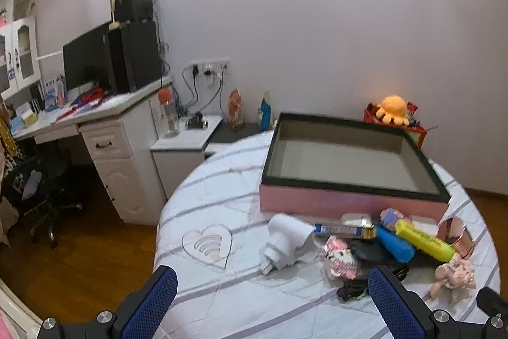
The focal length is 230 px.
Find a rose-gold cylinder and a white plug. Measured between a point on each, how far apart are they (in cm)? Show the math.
Rose-gold cylinder: pixel (456, 236), depth ≈ 22.4 cm
White plug: pixel (285, 238), depth ≈ 23.7 cm
Difference in the image plane ≈ 22.4 cm
Depth difference = 23.7 - 22.4 = 1.3 cm
Straight-line distance = sqrt(difference in the image plane^2 + depth difference^2) = sqrt(22.4^2 + 1.3^2) = 22.4 cm
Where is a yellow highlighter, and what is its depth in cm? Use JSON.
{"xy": [424, 240], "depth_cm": 21.7}
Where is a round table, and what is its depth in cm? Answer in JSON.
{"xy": [276, 321], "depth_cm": 20.2}
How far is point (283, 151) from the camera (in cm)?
43.9
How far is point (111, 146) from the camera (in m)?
0.87
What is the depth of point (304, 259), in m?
0.26
